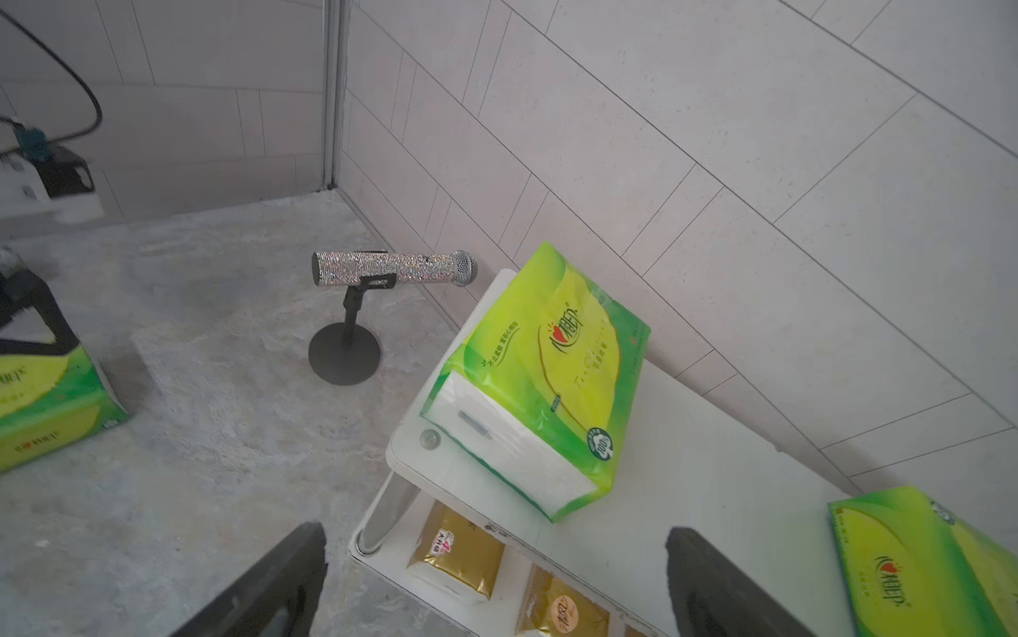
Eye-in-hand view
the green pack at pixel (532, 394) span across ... 9.2 cm
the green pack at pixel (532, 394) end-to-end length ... 13.4 cm
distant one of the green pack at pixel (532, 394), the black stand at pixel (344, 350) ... the black stand
